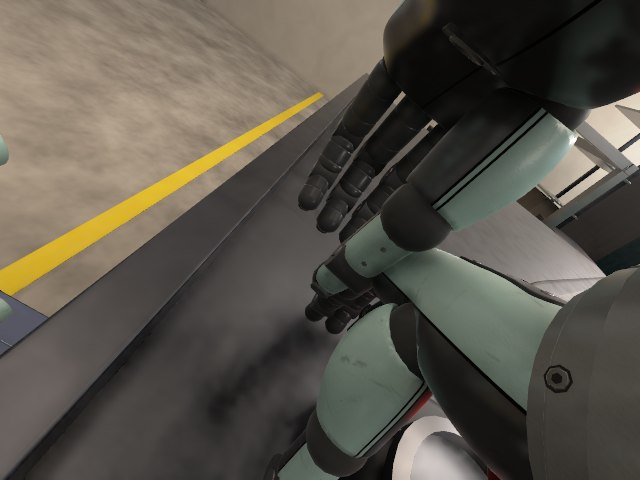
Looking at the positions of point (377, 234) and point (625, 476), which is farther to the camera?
point (377, 234)

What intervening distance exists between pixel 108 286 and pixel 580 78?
172mm

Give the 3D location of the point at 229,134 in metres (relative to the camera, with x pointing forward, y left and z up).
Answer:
(2.074, 0.623, 0.726)

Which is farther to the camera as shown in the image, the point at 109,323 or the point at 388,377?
the point at 109,323

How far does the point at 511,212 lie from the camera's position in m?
1.071

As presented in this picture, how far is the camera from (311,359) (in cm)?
19.8

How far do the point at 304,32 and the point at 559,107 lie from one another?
4635 mm

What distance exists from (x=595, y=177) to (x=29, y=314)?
18.301ft

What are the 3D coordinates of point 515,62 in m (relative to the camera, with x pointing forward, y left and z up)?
(0.067, -0.043, 0.039)

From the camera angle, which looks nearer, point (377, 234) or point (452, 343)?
point (452, 343)

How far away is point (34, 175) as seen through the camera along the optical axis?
1.097 meters

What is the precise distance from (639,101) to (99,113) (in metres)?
5.322

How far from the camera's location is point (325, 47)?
3914mm

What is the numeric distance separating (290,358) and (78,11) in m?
2.945

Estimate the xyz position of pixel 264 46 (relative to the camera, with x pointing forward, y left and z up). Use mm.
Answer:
(4061, 748, 2609)

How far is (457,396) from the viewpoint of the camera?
0.204 ft

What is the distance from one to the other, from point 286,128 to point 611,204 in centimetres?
368.9

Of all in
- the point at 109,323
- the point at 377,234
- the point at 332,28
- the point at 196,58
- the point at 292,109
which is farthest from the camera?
the point at 332,28

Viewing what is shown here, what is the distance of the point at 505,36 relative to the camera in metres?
0.062

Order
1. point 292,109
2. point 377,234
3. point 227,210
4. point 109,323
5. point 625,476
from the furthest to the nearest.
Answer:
point 292,109 → point 227,210 → point 109,323 → point 377,234 → point 625,476

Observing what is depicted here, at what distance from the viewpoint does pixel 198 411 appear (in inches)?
5.65

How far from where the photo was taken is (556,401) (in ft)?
0.143

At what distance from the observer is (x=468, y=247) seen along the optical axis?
0.537m
